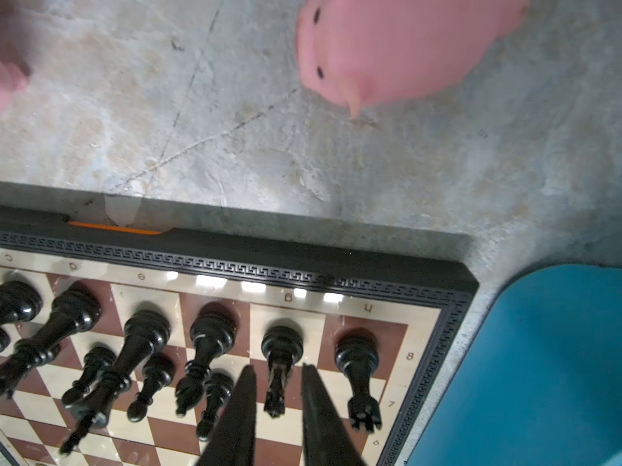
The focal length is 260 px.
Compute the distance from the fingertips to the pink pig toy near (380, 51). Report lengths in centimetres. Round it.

10 cm

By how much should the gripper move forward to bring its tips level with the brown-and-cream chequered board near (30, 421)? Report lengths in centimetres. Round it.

5 cm

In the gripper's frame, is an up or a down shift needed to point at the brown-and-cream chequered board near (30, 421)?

down

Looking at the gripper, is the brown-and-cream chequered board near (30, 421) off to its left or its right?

left

